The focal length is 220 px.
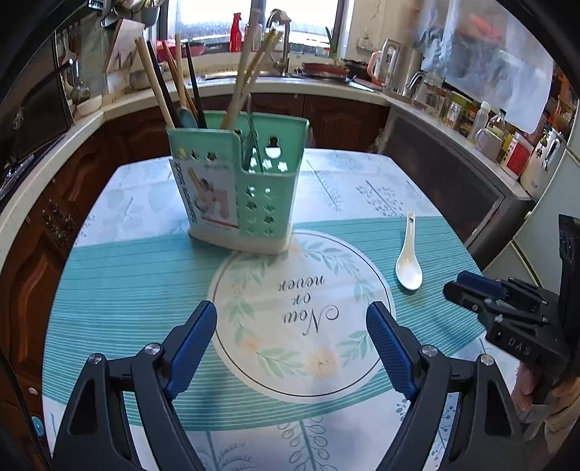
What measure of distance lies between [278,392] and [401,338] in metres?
0.127

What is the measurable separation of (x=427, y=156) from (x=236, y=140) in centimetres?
70.9

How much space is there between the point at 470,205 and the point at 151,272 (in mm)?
749

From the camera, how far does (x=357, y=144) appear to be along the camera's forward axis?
0.841 m

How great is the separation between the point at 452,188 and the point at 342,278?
0.577m

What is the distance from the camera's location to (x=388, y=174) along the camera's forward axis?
42.5 cm

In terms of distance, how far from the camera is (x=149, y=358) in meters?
0.065

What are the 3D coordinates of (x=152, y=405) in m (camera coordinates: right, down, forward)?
(-0.042, 0.049, 0.045)

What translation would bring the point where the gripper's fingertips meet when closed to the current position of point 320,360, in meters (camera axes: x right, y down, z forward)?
(0.029, 0.069, 0.051)

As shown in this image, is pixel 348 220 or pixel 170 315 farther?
pixel 348 220

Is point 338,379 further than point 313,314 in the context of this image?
No

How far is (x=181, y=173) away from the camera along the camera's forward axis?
0.189 meters

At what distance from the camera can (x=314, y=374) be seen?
0.172m

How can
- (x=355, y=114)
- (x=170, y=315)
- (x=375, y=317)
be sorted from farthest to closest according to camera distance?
(x=355, y=114) > (x=170, y=315) > (x=375, y=317)

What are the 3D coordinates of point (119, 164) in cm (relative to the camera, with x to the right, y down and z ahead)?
(-60.4, -29.0, 58.6)

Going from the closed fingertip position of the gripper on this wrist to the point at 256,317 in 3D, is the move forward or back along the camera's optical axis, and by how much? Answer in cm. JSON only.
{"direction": "forward", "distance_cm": 7.3}

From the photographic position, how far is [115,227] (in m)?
0.253

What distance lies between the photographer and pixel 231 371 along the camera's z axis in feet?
0.547

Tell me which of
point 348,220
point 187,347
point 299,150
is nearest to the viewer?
point 187,347

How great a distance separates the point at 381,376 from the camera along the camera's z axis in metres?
0.172

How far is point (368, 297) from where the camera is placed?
0.755ft

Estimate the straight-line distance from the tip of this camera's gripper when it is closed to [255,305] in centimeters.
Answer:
9.1

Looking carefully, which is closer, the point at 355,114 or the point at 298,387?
the point at 298,387

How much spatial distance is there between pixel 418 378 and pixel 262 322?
0.520 ft

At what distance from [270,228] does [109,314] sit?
207mm

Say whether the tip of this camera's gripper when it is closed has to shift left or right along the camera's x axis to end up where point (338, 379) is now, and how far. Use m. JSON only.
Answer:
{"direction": "right", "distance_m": 0.045}

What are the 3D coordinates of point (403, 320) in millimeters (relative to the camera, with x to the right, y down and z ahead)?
(127, 83, 214)
